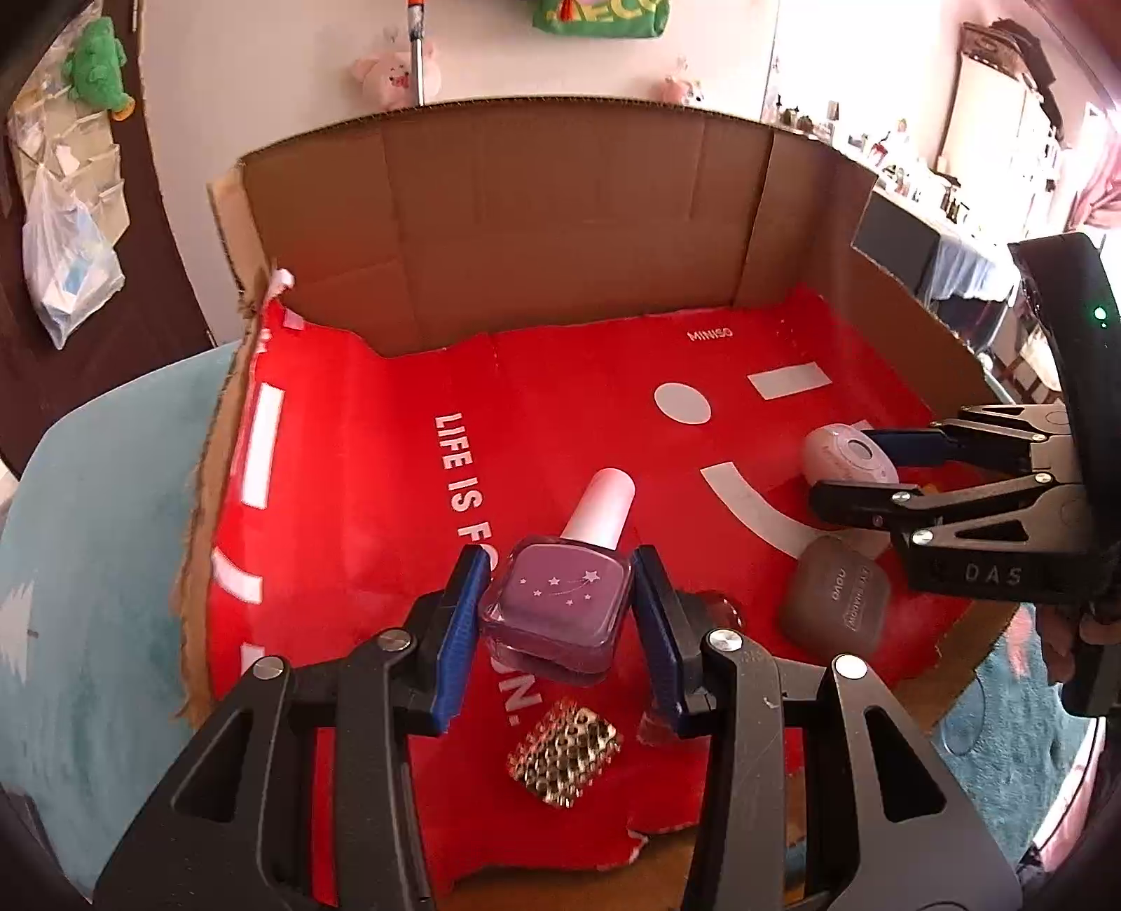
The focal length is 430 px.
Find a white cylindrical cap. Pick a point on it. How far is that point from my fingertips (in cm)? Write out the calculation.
Where the fingertips would meet: pixel (555, 559), depth ≈ 13.1 cm
White cylindrical cap: pixel (601, 514), depth ≈ 12.5 cm
Forward = object depth - fingertip depth = 12.5 - 13.1 = -0.6 cm
Right of the fingertips ≈ 1.3 cm
Down from the fingertips ≈ -1.5 cm
Straight-line distance = √(forward² + right² + down²) = √((-0.6)² + 1.3² + (-1.5)²) = 2.1 cm
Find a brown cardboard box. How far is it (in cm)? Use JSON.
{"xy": [426, 229], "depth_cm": 18.2}
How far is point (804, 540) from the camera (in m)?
0.166
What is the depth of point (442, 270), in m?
0.202
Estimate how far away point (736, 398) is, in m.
0.226
